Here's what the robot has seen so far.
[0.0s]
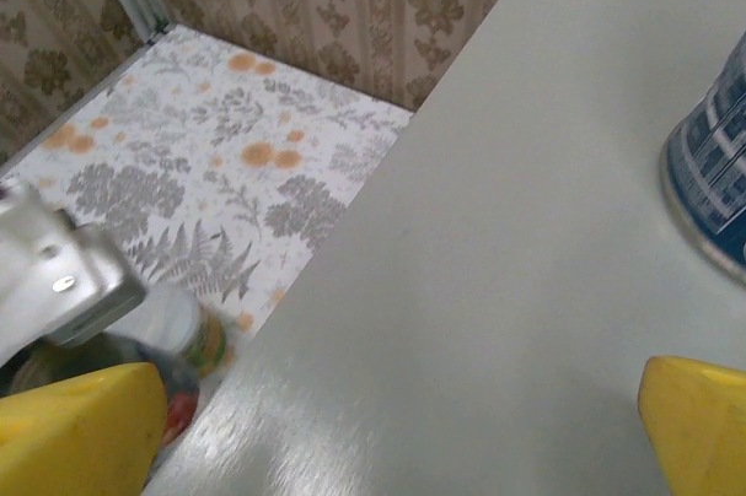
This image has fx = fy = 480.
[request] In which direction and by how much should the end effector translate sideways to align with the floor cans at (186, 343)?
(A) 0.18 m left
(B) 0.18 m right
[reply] A
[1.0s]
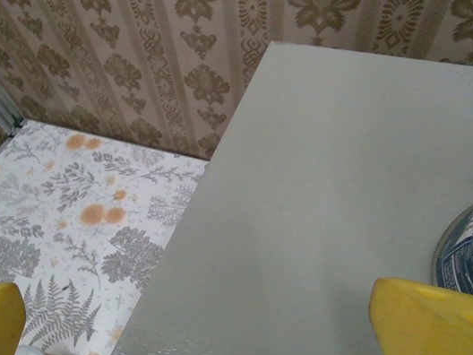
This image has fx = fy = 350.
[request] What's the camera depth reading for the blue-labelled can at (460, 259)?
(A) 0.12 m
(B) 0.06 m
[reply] A
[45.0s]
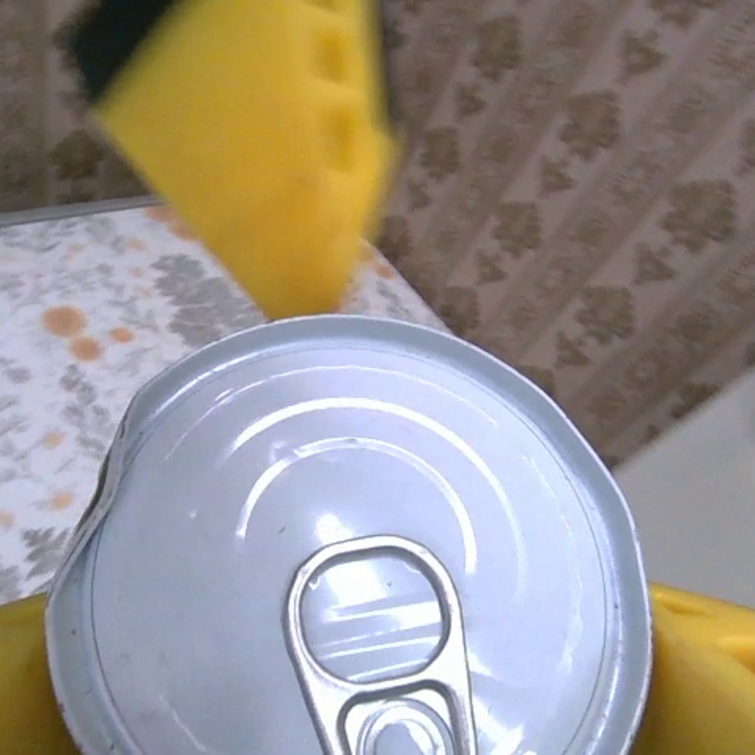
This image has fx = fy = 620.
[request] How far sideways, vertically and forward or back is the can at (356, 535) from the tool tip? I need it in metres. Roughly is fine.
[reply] 0.00 m right, 0.02 m up, 0.01 m back
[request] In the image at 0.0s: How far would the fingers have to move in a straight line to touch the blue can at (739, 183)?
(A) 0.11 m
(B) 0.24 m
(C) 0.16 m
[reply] A
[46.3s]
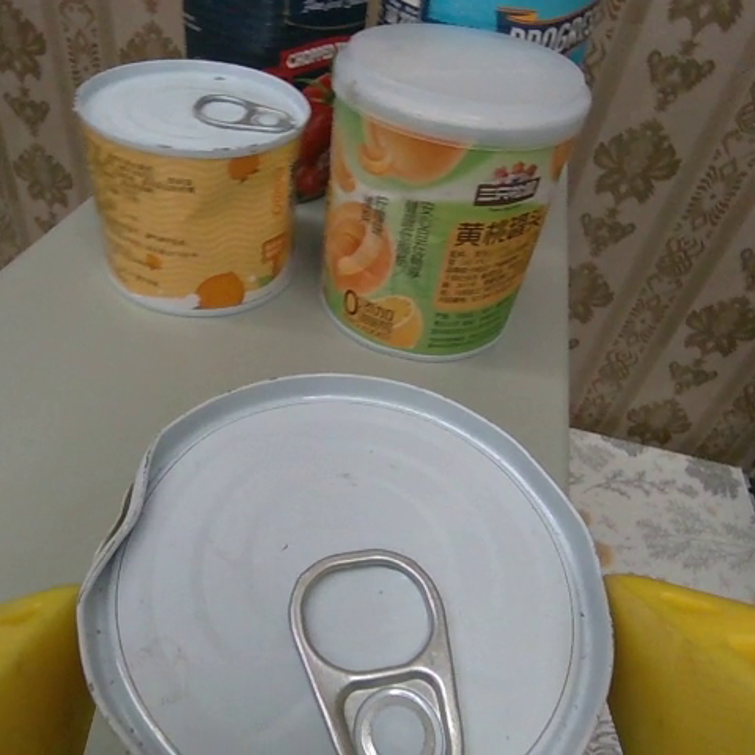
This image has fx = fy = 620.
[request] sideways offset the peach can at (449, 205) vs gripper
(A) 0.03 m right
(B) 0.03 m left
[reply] A
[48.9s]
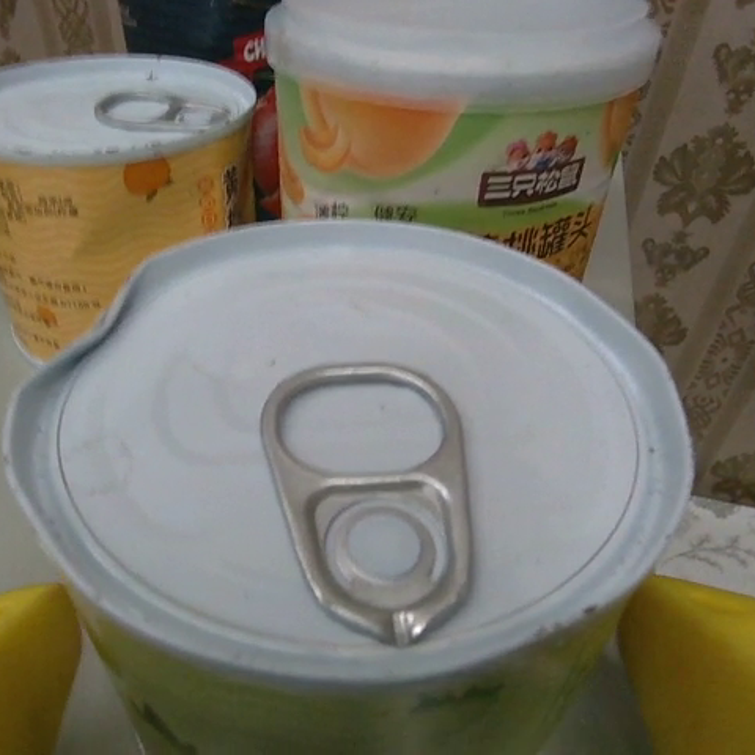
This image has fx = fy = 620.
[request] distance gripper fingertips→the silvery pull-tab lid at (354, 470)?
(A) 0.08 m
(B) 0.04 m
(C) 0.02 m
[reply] B
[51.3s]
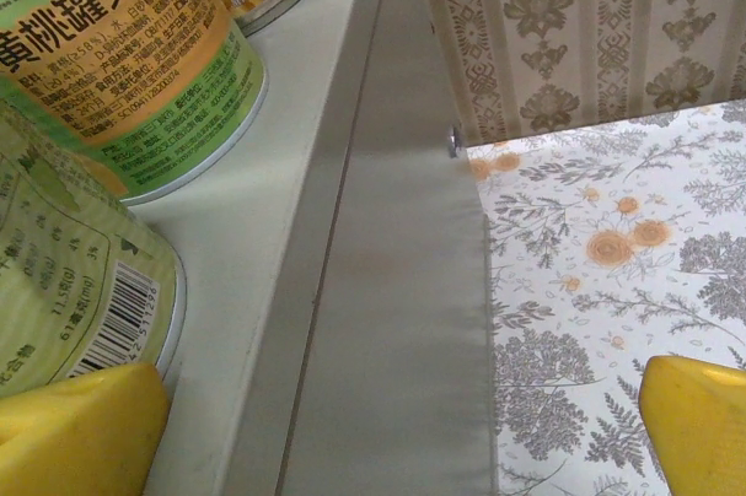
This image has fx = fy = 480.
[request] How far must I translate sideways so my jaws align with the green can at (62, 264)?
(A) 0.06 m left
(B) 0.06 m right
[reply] A
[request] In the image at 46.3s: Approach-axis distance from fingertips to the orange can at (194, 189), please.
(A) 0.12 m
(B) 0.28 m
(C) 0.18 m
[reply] A
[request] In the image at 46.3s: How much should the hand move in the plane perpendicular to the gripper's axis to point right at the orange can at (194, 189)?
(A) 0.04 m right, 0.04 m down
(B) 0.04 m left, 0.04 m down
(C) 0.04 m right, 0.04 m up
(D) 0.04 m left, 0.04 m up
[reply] D
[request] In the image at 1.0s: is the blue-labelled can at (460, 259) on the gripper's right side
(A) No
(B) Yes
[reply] B
